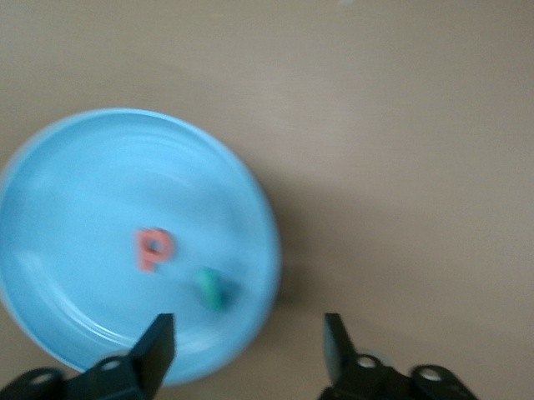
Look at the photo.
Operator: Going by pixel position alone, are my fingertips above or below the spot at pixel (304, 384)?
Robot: above
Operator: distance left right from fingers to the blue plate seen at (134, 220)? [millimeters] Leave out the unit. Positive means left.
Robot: 91
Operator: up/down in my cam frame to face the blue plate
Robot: up
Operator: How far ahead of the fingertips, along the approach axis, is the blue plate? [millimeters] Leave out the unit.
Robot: 81
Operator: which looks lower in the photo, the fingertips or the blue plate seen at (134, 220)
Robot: the fingertips
